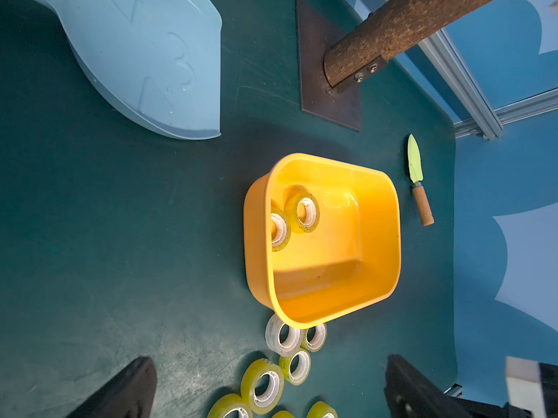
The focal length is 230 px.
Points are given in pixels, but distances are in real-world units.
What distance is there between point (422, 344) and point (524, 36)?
610mm

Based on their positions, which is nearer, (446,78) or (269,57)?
(269,57)

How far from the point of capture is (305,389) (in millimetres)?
301

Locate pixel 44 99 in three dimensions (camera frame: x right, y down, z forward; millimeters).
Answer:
(-170, -74, 168)

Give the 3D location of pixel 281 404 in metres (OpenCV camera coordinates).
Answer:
(0.002, 0.225, 0.276)

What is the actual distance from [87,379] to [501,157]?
3.065ft

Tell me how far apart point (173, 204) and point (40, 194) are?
0.295ft

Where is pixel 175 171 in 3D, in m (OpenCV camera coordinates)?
(-0.098, -0.033, 0.221)

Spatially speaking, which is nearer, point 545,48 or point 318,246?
point 318,246

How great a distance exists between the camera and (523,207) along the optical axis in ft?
2.049

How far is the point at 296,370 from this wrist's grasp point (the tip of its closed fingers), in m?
0.242

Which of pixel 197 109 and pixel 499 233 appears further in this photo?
pixel 499 233

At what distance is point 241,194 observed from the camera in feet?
0.862

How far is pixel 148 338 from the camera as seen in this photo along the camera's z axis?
0.638ft

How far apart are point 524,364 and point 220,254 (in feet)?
0.965

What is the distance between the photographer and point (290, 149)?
1.028 feet

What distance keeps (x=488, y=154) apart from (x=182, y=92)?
81.5cm

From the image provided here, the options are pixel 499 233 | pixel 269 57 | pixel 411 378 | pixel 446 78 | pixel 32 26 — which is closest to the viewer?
pixel 411 378

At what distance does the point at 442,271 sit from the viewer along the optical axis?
616mm

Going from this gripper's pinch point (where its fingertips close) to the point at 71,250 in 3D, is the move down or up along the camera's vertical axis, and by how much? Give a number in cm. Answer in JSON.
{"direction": "up", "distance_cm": 2.6}

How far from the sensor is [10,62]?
159mm

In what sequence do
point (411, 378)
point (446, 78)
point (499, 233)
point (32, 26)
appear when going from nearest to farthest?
point (411, 378) < point (32, 26) < point (446, 78) < point (499, 233)

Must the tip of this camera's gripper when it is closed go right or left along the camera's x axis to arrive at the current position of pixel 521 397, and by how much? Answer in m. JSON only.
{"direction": "right", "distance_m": 0.203}

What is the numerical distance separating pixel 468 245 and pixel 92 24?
34.28 inches

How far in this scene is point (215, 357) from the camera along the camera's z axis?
230mm

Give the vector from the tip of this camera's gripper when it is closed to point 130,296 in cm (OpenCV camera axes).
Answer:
(-12.2, 1.4, 9.7)

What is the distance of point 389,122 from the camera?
0.484 m
